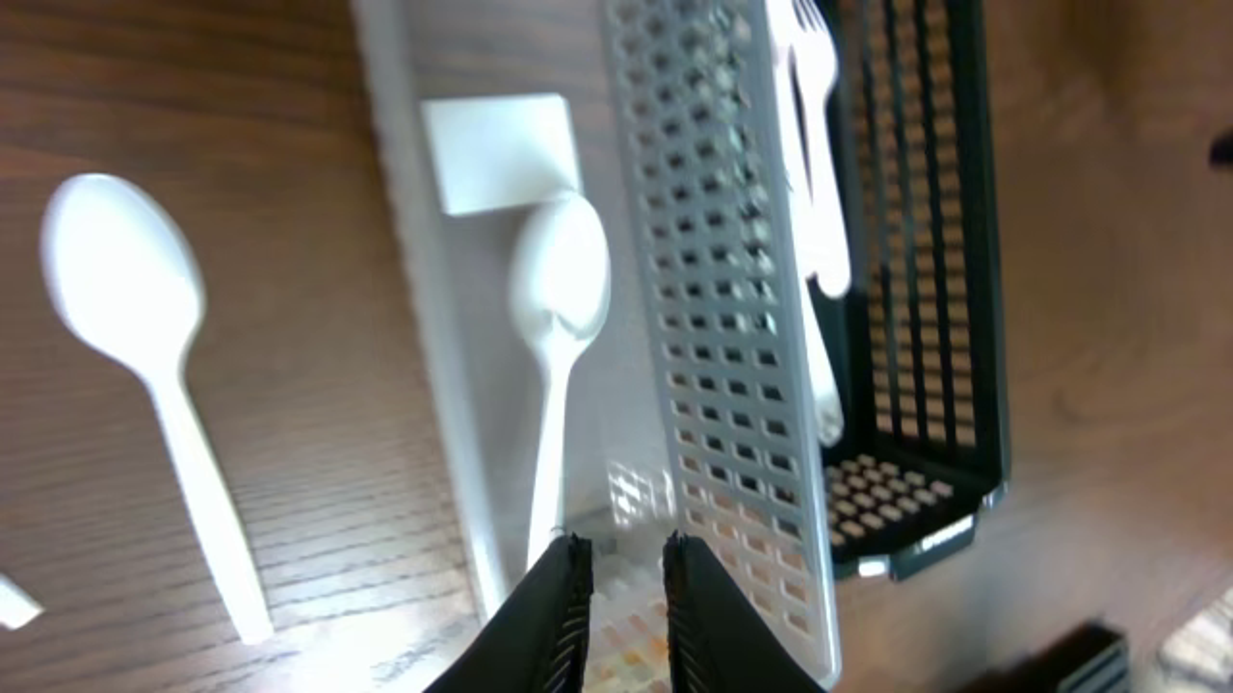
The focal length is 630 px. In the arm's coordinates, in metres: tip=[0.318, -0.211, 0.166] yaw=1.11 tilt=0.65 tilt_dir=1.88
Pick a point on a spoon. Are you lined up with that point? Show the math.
Spoon: at (126, 289)
Where the gripper would land if lowered straight down: (405, 420)
Offset right in the image ≈ -0.090 m
Offset up in the image ≈ 0.049 m
Image right, in the arm's axes = (cos(yaw), sin(yaw)) = (cos(1.11), sin(1.11)) = (0.445, 0.896)
Image up, in the arm's axes = (-sin(yaw), cos(yaw)) = (-0.896, 0.445)
Move = offset right × image right + offset up × image up = -0.090 × (0.445, 0.896) + 0.049 × (-0.896, 0.445) = (-0.084, -0.059) m
Goal = tip + move = (0.318, -0.211) + (-0.084, -0.059) = (0.234, -0.270) m
Distance to move = √((-0.084)² + (-0.059)²) = 0.103 m
Lined up (within 0.02 m)? 0.103 ≥ 0.02, so no
